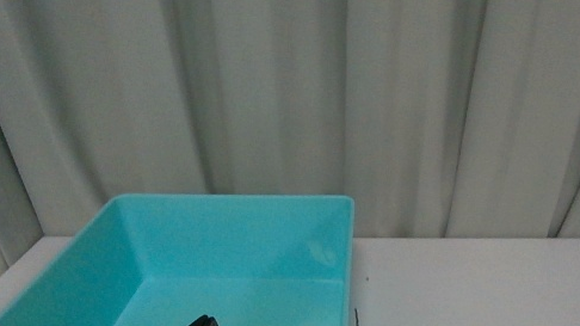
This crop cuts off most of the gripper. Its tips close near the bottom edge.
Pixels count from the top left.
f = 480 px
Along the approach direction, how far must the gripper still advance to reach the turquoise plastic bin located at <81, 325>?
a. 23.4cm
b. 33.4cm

a

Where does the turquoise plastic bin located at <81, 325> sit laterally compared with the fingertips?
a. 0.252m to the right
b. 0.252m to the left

b

